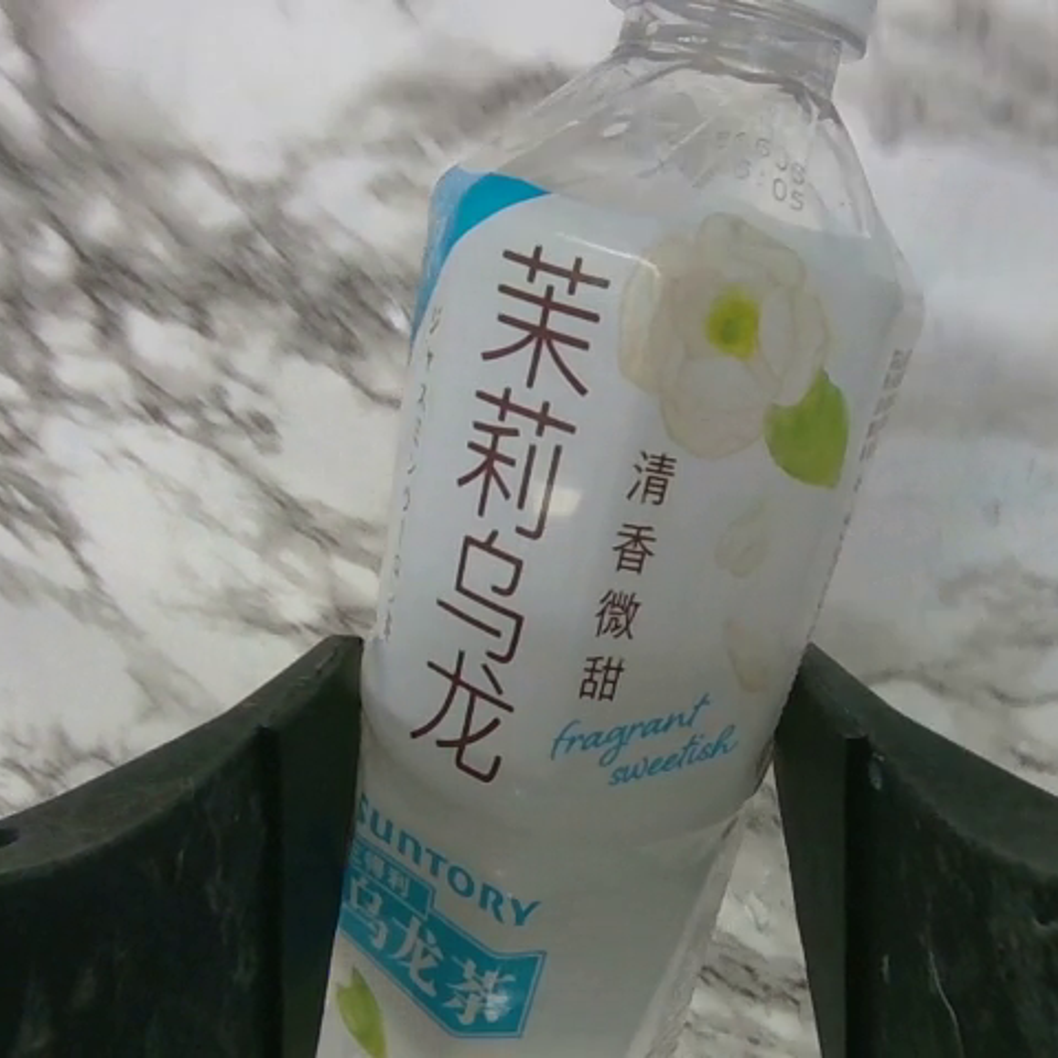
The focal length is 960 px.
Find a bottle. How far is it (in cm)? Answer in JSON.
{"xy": [671, 307], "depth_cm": 8.9}
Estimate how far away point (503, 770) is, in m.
0.107
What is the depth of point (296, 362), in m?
0.284
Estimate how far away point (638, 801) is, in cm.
11.0
